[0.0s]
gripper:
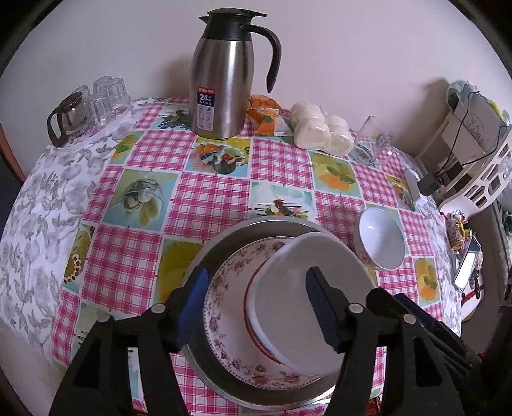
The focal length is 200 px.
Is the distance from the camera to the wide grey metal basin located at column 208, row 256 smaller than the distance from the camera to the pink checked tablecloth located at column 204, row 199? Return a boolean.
true
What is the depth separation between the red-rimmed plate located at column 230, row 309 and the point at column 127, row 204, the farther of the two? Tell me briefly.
About 7.4 centimetres further away.
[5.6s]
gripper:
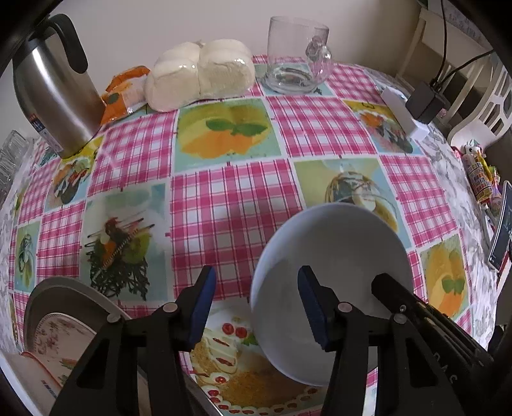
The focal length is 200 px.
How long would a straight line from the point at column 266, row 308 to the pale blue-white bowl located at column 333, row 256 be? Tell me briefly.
~6.4 centimetres
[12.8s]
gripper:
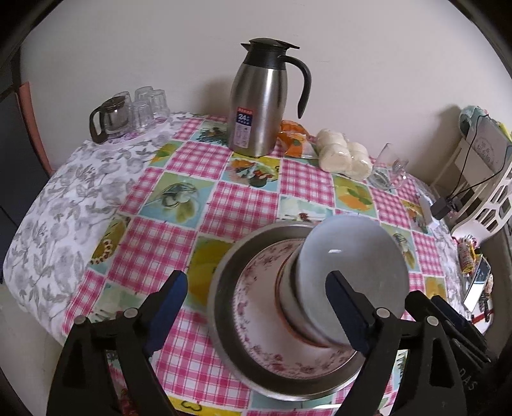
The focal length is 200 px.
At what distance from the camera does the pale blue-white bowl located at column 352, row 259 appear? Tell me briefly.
Around 16.9 centimetres.
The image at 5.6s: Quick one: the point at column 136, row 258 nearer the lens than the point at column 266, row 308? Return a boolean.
false
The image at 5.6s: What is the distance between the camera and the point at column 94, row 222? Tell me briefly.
The depth is 16.6 centimetres.
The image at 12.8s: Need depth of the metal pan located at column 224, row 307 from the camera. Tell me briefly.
The camera is 19.4 centimetres from the metal pan located at column 224, row 307.
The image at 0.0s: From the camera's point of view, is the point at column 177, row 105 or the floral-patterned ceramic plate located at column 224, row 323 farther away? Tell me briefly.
The point at column 177, row 105 is the more distant one.
